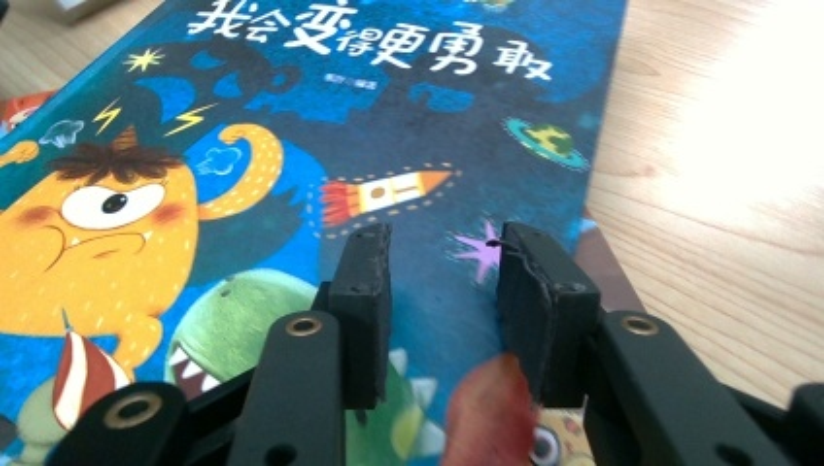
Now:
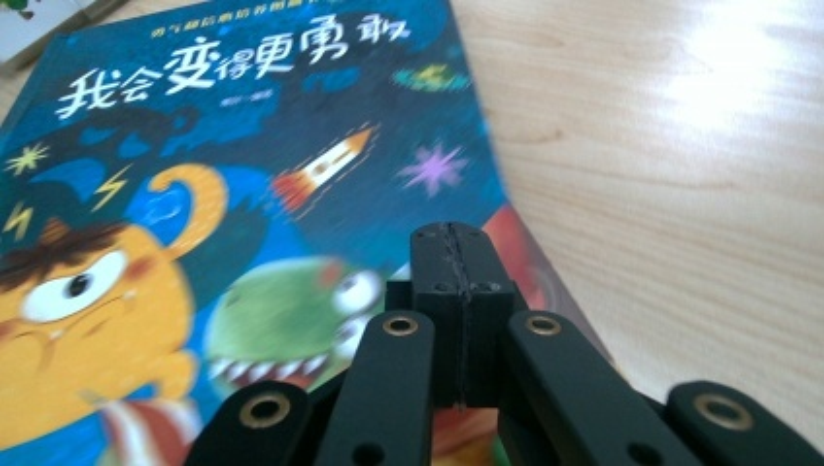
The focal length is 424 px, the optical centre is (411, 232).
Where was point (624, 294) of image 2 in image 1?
[715, 358]
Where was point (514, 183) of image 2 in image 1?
[598, 215]
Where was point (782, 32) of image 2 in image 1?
out of view
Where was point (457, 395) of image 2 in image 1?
on the gripper
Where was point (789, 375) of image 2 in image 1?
out of view
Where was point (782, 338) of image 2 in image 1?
out of view
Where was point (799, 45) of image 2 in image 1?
out of view
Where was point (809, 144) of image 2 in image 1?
out of view
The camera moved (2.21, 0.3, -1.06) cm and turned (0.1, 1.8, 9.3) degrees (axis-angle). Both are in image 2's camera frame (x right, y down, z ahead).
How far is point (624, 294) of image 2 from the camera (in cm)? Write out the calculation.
Match in image 1: (715, 358)
Lens distortion: small
Corrected for the turn = (715, 358) rotated by (-0.1, -1.8, -9.3) degrees = (711, 307)
Disparity in x = 711 - 624 = 87 px
Pixels from centre = 711 - 411 = 300 px
Depth = (focal length × move right - pixels from centre × move ahead) / disparity = (424 × 2.21 - 300 × (-1.06)) / 87 = (937.04 - (-318)) / 87 = 1255.04 / 87 = 14.4 cm
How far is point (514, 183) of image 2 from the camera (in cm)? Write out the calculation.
Match in image 1: (598, 215)
Lens distortion: small
Corrected for the turn = (598, 215) rotated by (-0.1, -1.8, -9.3) degrees = (577, 187)
Disparity in x = 577 - 514 = 63 px
Pixels from centre = 577 - 411 = 166 px
Depth = (focal length × move right - pixels from centre × move ahead) / disparity = (424 × 2.21 - 166 × (-1.06)) / 63 = (937.04 - (-175.96)) / 63 = 1113 / 63 = 17.7 cm
